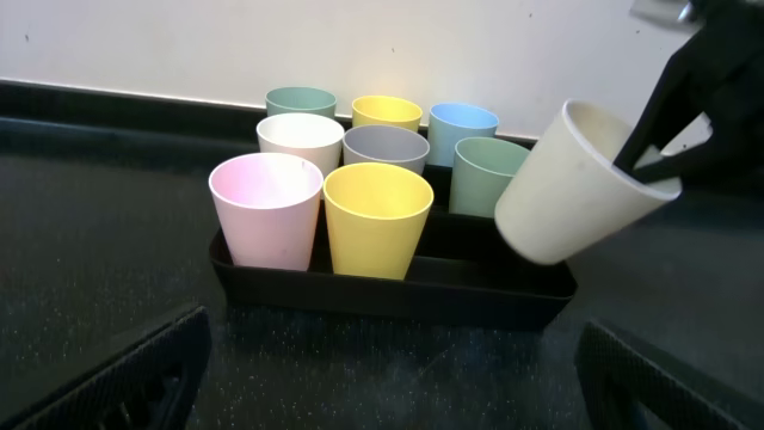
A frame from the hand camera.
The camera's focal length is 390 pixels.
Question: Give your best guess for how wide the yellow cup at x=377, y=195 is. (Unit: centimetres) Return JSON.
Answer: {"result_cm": 6}

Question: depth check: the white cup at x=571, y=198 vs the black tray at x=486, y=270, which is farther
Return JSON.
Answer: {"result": "black tray"}

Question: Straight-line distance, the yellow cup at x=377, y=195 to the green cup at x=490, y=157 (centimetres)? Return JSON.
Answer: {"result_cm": 13}

